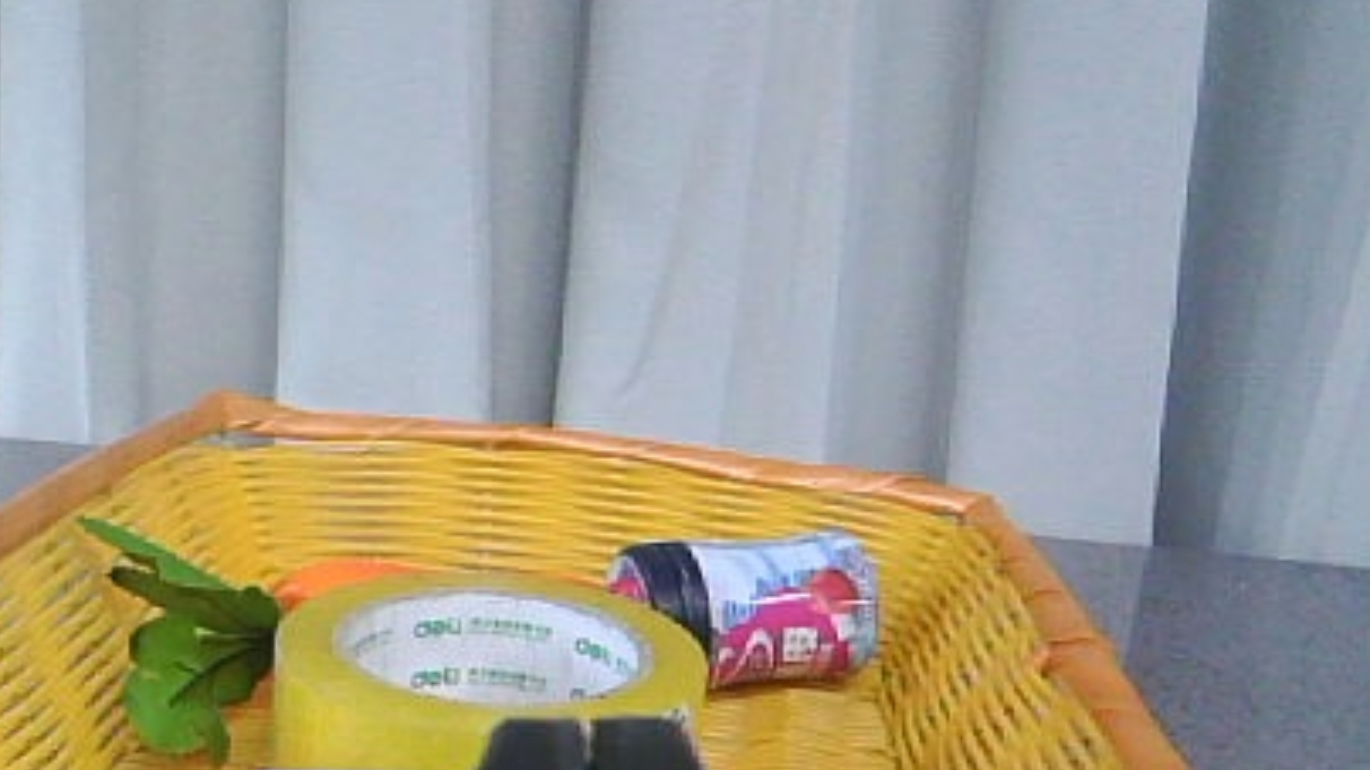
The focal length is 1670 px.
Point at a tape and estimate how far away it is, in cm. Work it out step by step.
Pixel: (422, 703)
Opposite edges: (276, 675), (707, 675)
Size in the image = 707 − 276 = 431 px
True size ≈ 10.6 cm
Distance = focal length × true size / size in the image = 1670 × 10.6 / 431 = 41.1 cm
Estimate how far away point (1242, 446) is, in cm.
76.2
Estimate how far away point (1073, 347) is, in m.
0.737
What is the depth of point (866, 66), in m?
0.726
